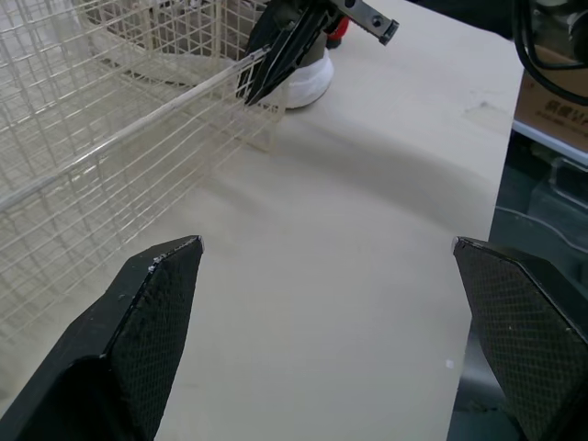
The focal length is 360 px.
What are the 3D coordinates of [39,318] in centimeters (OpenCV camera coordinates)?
(-14.6, 5.8, 20.5)

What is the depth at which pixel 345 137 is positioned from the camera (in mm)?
362

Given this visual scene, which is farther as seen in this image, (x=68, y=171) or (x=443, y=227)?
(x=443, y=227)

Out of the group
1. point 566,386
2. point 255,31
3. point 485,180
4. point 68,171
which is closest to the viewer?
point 566,386

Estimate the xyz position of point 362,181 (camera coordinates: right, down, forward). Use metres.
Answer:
(0.060, -0.032, 0.326)

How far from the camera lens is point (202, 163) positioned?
30.3cm

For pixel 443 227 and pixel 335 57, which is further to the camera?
pixel 335 57

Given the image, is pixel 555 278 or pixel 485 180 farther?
pixel 485 180

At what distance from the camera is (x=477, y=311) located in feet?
0.290

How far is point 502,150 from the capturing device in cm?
40.1

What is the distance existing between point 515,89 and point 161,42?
0.457 meters

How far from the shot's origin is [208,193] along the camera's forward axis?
0.285m

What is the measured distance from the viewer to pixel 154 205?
10.55 inches

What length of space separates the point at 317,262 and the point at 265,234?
44mm

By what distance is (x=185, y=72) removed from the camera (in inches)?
13.71

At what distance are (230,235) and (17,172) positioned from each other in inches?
6.33

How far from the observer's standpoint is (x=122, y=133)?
180 millimetres

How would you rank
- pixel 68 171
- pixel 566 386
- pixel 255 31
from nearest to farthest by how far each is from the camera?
1. pixel 566 386
2. pixel 68 171
3. pixel 255 31

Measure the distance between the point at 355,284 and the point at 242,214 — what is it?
9.9cm

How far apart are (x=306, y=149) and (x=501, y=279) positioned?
274mm

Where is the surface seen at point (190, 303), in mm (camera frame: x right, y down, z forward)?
(-25, 21, 88)

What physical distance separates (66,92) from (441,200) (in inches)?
13.97

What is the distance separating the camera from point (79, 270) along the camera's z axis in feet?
0.741
